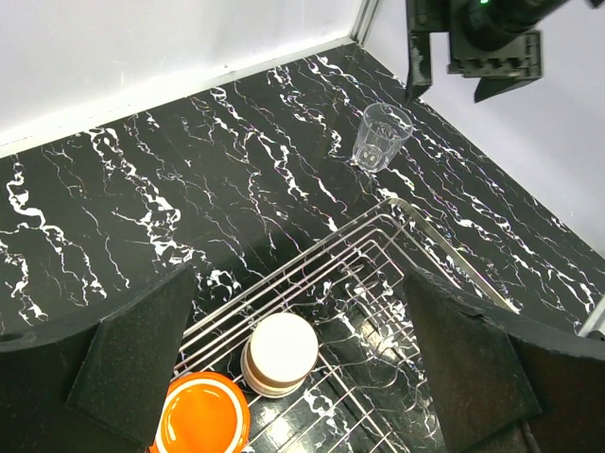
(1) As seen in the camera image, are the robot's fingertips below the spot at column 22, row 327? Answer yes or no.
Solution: No.
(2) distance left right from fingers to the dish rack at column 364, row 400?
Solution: 0.075 meters to the right.
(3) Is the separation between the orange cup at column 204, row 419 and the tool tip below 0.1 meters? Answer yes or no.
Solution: No.
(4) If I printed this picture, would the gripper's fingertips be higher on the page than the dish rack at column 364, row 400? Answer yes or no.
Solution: Yes.
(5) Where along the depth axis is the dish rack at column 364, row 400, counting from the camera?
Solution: 0.446 meters.
